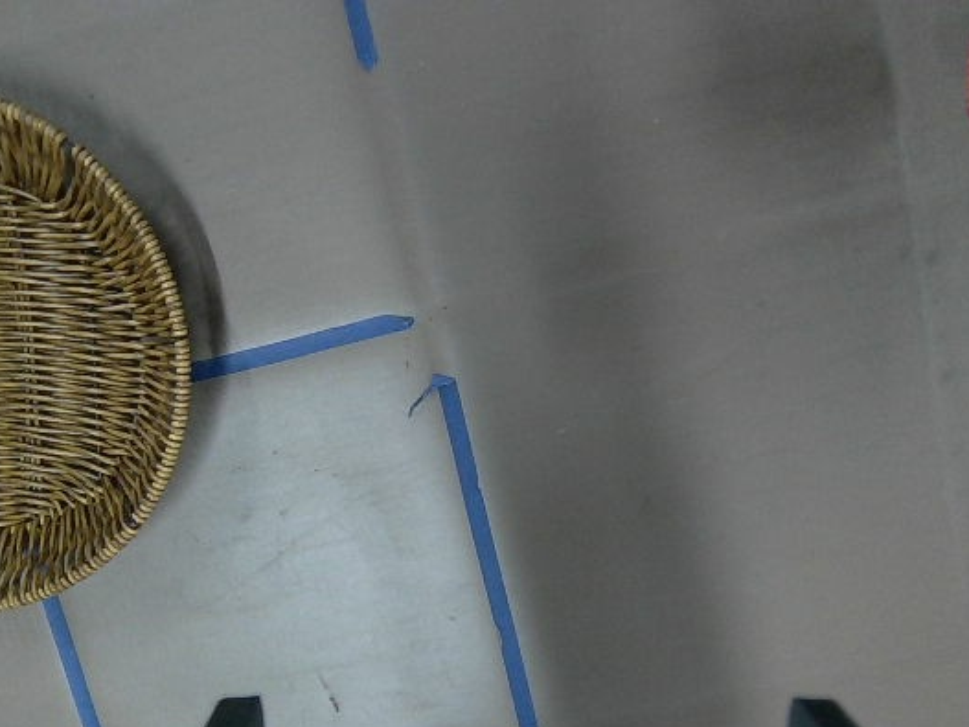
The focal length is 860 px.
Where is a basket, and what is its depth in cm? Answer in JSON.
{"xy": [28, 367], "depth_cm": 43.1}
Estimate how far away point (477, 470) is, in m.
0.441
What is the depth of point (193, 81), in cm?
41.0
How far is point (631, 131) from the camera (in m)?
0.407
